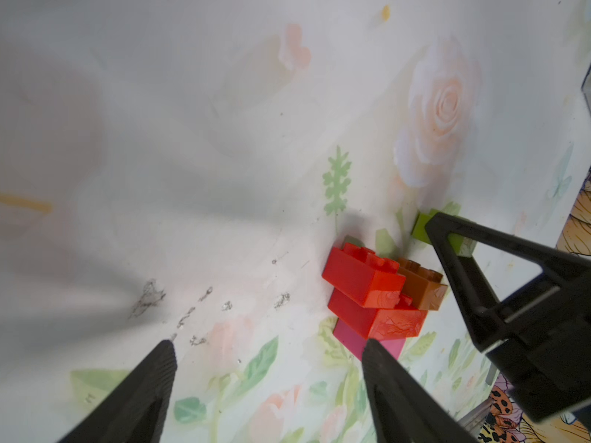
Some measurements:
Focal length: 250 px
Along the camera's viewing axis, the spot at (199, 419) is 0.131 meters out.
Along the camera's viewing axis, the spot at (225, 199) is 0.106 meters out.
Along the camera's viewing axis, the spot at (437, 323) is 0.296 meters out.
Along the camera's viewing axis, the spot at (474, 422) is 0.571 meters out.
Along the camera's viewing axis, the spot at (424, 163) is 0.191 meters out.
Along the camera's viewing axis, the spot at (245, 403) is 0.148 meters out.
